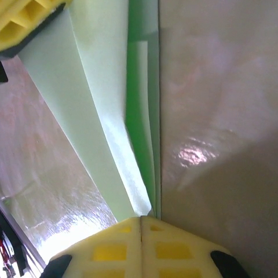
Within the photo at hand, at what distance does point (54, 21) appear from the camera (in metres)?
0.098

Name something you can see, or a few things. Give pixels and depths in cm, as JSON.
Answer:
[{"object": "folded layers", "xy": [101, 116], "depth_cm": 9.4}]

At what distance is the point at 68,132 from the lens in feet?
0.398

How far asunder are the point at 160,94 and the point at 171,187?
0.032 meters

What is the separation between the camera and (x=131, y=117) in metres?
0.081

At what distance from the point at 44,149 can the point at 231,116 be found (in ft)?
0.425

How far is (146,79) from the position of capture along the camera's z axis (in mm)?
72

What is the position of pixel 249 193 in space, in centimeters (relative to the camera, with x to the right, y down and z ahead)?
(2.9, 1.5, 6.0)

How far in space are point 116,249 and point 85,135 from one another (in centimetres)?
5.7

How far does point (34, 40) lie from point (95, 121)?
56 mm

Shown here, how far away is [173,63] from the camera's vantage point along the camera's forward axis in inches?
2.59

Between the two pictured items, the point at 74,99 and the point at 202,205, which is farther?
the point at 74,99

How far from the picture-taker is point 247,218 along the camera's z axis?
0.204 ft

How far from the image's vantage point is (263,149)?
54 millimetres

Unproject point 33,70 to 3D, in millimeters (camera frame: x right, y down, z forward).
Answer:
(-60, -39, 128)

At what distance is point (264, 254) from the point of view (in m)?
0.061

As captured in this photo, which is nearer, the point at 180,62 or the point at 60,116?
the point at 180,62
